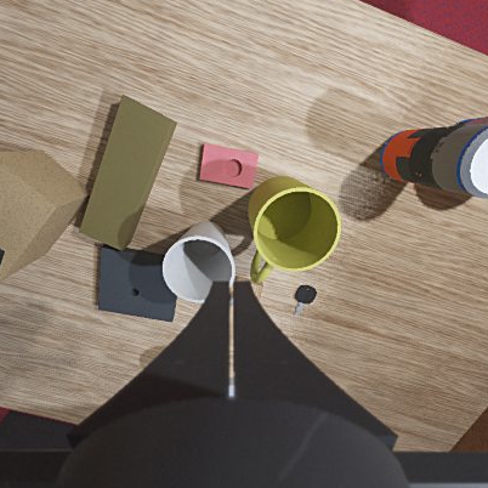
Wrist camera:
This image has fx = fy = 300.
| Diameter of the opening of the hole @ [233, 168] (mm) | 19 |
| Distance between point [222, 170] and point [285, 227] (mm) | 102 |
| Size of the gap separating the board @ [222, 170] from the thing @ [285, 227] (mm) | 5 |
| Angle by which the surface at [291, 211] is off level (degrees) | 0 |
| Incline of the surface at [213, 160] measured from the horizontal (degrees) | 0 |
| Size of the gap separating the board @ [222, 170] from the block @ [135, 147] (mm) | 35 |
